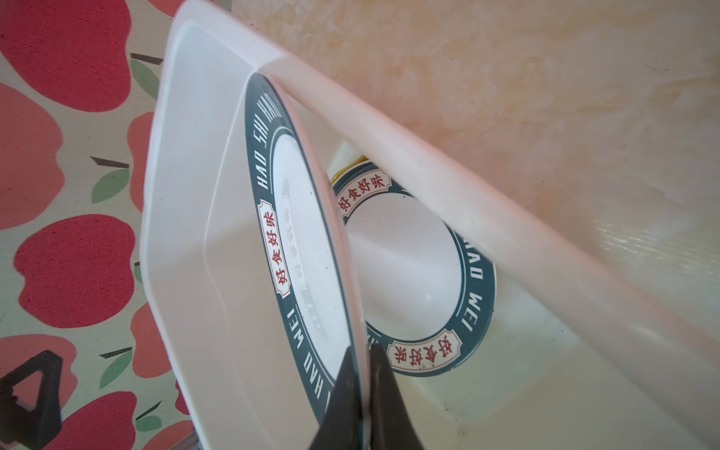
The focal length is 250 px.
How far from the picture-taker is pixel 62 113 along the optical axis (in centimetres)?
36.3

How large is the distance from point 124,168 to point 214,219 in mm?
327

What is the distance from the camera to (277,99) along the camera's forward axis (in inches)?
4.17

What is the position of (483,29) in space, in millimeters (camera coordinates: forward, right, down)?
(221, 108, -155)

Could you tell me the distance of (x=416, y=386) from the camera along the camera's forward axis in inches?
10.65

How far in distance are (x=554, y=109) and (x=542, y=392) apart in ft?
0.691

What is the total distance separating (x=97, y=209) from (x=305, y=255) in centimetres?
47.6

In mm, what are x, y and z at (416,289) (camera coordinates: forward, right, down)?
(222, 49, 58)

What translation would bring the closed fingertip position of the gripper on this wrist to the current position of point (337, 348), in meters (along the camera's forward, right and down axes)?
(0.038, -0.013, 0.013)

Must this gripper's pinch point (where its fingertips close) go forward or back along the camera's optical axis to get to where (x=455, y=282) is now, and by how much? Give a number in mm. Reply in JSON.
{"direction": "forward", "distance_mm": 107}

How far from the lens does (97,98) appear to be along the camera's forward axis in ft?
1.271

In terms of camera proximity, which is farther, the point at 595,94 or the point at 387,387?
the point at 595,94

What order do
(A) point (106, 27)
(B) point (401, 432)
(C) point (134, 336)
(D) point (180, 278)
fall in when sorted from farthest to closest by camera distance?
(C) point (134, 336) → (A) point (106, 27) → (D) point (180, 278) → (B) point (401, 432)

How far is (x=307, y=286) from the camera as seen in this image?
0.165 metres

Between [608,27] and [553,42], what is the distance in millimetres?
31

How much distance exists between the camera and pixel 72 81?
364mm

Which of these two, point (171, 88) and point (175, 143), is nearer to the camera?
point (171, 88)

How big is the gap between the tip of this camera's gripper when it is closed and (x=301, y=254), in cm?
8.5

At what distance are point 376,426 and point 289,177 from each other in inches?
4.53

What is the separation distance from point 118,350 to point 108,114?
0.406m

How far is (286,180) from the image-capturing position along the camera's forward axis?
0.148 m

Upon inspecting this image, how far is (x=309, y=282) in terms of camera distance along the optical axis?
0.162m

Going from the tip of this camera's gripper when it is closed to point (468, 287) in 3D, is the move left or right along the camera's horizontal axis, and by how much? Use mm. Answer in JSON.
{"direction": "right", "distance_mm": 82}

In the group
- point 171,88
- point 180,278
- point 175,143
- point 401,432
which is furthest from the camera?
point 180,278

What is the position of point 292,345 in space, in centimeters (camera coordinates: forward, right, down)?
(18.4, -5.0, 8.7)

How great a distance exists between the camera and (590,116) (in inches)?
7.16

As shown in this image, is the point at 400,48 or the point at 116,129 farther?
the point at 116,129
